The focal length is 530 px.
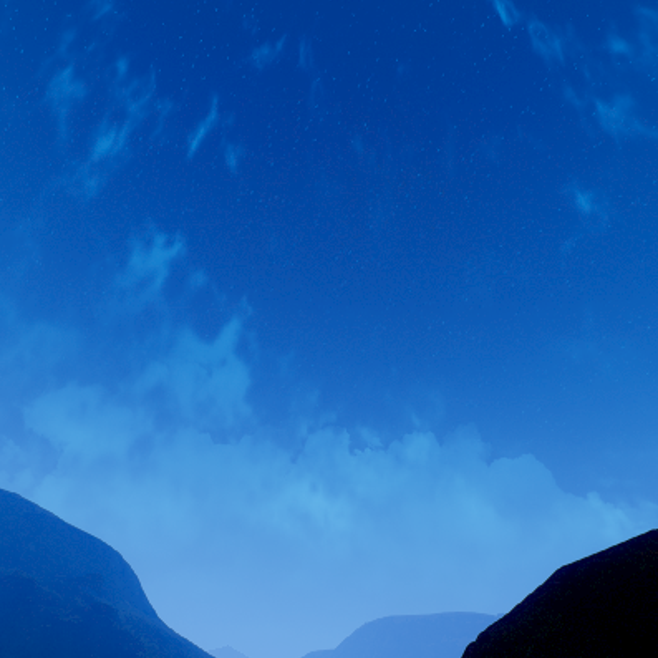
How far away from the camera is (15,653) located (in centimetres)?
7521

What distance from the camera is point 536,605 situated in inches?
217

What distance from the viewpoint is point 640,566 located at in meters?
5.48

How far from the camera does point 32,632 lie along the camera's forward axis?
79997 mm
